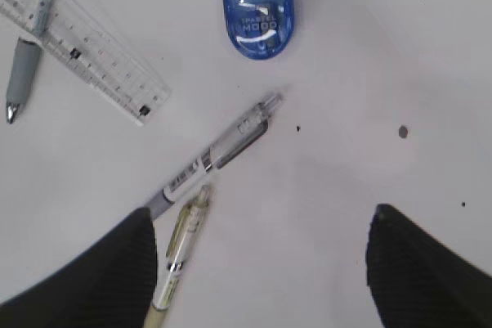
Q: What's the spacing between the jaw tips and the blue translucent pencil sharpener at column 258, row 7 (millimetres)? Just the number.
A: 123
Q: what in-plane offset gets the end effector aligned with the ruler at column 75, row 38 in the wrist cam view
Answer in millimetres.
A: 105 to the left / 25 up
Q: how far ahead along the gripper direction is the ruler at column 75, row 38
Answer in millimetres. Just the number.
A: 143
